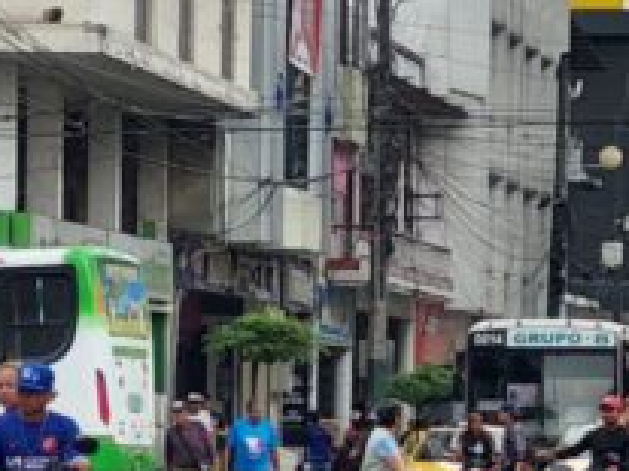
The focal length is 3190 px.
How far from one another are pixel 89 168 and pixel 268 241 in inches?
237

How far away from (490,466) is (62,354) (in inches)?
358

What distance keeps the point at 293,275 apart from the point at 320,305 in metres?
0.94

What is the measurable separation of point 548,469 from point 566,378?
19.6 m

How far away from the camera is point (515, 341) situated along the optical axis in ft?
158

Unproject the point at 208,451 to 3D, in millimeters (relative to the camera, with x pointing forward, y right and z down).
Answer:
(36009, -1185, 2416)

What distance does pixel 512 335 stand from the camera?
48.3m

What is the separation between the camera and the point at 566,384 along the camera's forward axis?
1880 inches

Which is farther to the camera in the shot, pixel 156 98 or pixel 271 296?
pixel 271 296

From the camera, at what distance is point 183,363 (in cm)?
5453

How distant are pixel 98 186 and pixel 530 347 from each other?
755 cm

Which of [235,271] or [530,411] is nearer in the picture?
[530,411]

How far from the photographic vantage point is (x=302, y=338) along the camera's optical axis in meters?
50.3

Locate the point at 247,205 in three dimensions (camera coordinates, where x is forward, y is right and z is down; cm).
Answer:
(5539, -114, -52)

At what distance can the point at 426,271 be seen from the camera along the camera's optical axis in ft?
231

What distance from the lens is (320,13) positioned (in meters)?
56.9

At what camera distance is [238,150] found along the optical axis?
55.2 meters

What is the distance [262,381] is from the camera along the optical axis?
58976 mm

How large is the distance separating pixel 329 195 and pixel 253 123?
5622 mm

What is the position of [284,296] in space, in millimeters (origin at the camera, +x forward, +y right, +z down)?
(60323, -566, 1142)

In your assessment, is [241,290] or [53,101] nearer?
[53,101]
